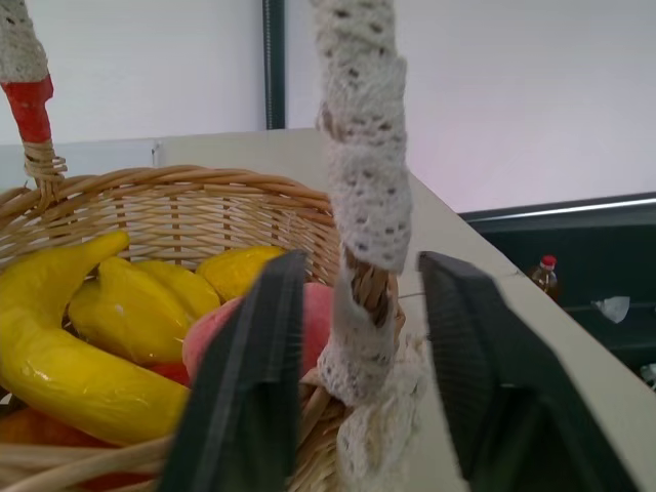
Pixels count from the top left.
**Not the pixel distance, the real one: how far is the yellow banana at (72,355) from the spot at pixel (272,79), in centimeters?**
72.8 cm

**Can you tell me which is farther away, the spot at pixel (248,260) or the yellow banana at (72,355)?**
the spot at pixel (248,260)

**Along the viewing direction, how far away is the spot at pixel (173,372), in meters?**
0.193 m

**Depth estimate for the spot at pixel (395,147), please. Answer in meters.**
0.076 m

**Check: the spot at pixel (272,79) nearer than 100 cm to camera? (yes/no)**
yes

